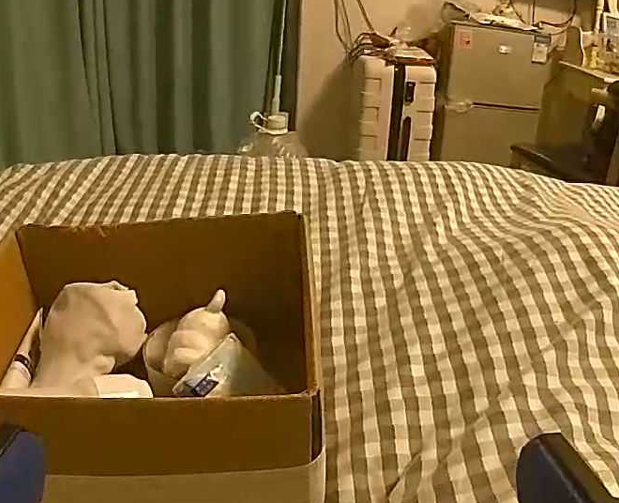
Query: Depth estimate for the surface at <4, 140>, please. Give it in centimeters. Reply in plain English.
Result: I'd estimate 161 centimeters.
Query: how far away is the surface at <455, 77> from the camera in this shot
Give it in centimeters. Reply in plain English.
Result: Maybe 209 centimeters.
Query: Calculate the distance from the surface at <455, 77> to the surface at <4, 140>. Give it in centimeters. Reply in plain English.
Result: That's roughly 163 centimeters.
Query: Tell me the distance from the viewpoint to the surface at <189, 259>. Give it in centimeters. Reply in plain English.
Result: 41 centimeters, roughly.
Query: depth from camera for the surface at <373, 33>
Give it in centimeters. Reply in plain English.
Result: That's 233 centimeters.
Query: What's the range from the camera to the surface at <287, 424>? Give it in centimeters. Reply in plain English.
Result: The depth is 25 centimeters.
